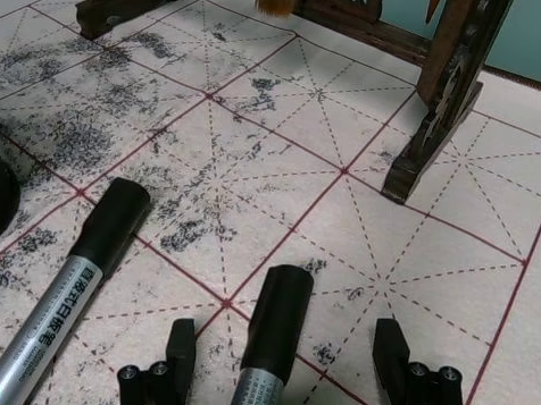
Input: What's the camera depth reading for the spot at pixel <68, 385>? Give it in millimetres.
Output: Approximately 170 mm.
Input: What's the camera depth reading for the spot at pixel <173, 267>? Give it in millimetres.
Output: Approximately 204 mm.
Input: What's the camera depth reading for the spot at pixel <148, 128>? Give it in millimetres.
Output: Approximately 261 mm.
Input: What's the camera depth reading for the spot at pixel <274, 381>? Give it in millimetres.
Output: Approximately 160 mm.
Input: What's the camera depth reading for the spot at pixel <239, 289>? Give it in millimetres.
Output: Approximately 198 mm.
